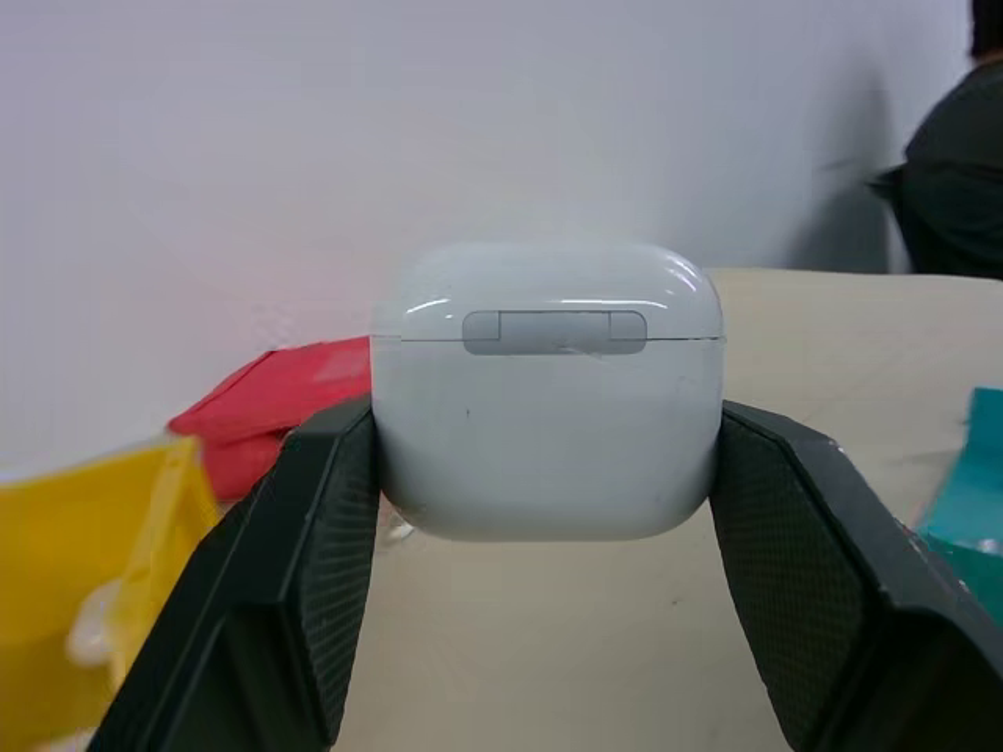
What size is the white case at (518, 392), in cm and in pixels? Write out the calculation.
True size ≈ 5.0 cm
Edges: (373, 392), (721, 392)
Apparent size = 721 − 373 = 348 px
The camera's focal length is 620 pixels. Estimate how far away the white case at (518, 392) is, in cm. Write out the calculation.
Distance = focal length × true size / apparent size = 620 × 5.0 / 348 = 8.9 cm
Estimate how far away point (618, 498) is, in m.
0.088
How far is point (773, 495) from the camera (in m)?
0.076
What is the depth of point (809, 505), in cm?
6.6
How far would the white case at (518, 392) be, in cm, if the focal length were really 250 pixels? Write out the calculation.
Distance = focal length × true size / apparent size = 250 × 5.0 / 348 = 3.6 cm
